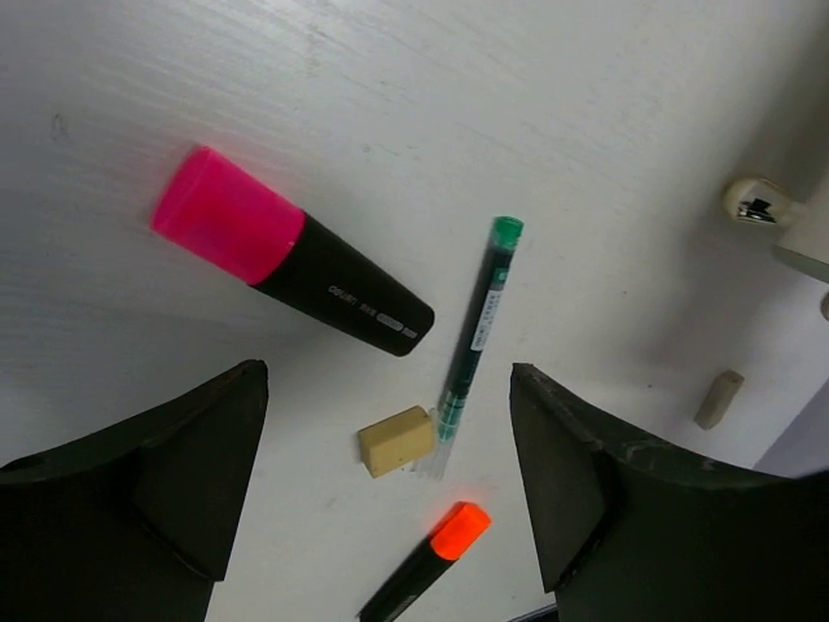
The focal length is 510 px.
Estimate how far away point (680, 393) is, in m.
0.393
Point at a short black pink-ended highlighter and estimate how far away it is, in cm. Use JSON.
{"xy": [292, 253], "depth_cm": 14.6}
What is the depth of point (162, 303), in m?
0.152
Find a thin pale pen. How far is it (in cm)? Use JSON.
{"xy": [473, 324], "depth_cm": 22.6}
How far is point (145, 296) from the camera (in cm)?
14.7
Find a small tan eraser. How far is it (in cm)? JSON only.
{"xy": [397, 441], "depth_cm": 22.6}
